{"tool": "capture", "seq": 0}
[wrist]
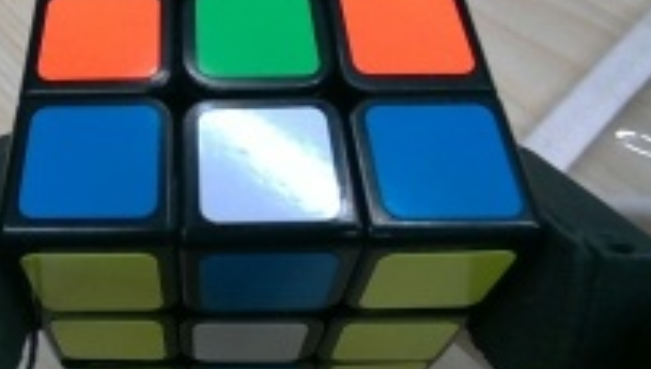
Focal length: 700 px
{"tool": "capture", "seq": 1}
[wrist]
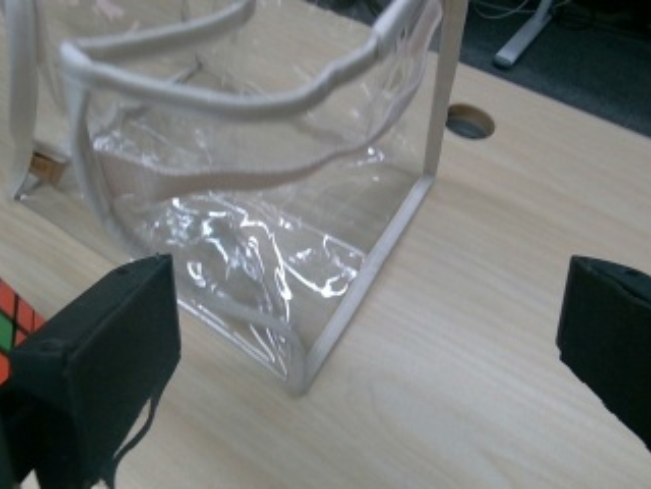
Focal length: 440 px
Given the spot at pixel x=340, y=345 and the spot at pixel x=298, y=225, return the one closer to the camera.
The spot at pixel x=340, y=345
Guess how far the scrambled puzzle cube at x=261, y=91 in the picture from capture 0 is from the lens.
About 0.076 metres
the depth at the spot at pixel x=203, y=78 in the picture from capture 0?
About 0.076 metres
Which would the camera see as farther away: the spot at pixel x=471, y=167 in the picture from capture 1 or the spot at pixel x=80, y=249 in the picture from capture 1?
The spot at pixel x=471, y=167 in the picture from capture 1
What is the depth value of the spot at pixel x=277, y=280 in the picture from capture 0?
About 0.074 metres
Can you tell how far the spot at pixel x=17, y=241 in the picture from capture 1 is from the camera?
About 0.291 metres
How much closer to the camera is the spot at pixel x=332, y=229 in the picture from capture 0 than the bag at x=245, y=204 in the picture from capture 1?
0.254 metres
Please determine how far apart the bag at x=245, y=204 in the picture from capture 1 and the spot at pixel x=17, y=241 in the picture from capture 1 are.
About 0.151 metres
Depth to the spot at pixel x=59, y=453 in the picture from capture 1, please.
About 0.059 metres
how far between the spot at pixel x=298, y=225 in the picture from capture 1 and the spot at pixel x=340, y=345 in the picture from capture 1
About 0.093 metres
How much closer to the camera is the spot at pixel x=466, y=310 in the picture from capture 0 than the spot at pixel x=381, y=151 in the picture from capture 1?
0.282 metres
